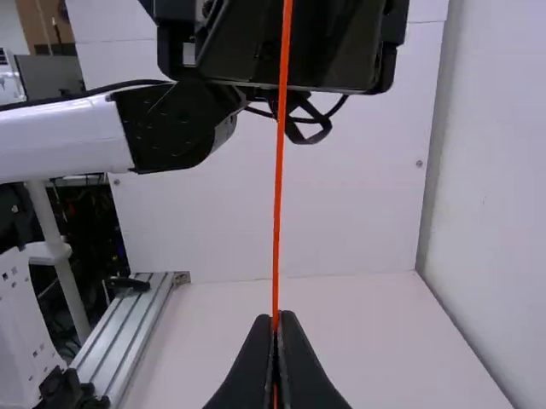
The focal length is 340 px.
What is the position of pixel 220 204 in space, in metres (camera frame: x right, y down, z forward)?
(-0.132, -0.009, 0.828)

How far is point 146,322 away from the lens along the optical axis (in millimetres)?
728

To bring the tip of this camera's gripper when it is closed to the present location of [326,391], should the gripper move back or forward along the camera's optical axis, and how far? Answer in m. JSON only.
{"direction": "back", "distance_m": 0.039}

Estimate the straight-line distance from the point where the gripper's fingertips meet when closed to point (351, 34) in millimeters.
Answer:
94

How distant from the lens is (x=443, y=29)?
2.271 ft

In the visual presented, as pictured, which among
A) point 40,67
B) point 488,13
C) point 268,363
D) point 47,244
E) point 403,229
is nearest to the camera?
point 268,363

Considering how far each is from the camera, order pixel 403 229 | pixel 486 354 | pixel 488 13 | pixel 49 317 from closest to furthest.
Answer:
pixel 488 13 < pixel 486 354 < pixel 403 229 < pixel 49 317

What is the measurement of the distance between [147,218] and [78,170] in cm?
62.0

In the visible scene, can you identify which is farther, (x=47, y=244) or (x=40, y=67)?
(x=40, y=67)

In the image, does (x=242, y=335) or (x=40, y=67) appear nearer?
(x=242, y=335)

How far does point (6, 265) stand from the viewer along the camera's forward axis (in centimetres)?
33.3

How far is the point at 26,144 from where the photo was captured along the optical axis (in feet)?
0.803

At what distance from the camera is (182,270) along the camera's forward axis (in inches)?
35.44

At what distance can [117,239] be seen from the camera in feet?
6.226

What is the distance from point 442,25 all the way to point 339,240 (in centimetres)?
53.2

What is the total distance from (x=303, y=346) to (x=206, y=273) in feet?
2.839

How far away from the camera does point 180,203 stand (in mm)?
825

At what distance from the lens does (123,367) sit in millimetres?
619

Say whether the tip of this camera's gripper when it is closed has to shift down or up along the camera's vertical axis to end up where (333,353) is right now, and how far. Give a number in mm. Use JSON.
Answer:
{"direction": "down", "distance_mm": 256}

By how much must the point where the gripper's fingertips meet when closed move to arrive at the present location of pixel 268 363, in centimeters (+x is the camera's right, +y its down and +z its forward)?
(-0.2, -0.4, -2.8)

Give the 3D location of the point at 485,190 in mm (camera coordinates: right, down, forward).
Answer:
(403, -34, 631)

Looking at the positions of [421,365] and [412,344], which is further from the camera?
[412,344]

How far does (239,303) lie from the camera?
823 millimetres

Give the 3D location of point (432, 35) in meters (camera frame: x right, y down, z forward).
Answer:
(0.329, -0.361, 0.691)

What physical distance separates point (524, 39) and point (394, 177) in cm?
36.2

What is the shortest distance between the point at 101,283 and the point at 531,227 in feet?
7.037

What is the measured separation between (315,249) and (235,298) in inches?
9.50
